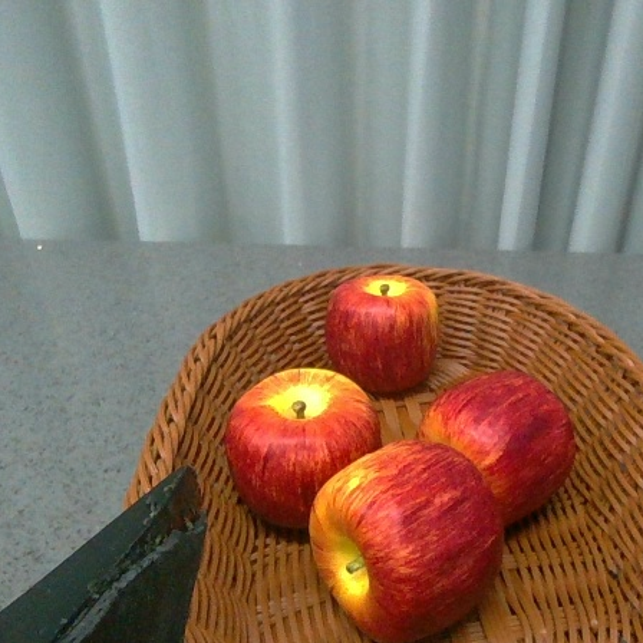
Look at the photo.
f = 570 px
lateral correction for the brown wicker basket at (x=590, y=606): right
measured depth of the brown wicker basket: 9.2 in
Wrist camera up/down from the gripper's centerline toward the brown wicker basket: down
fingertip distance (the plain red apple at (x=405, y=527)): 3.9 in
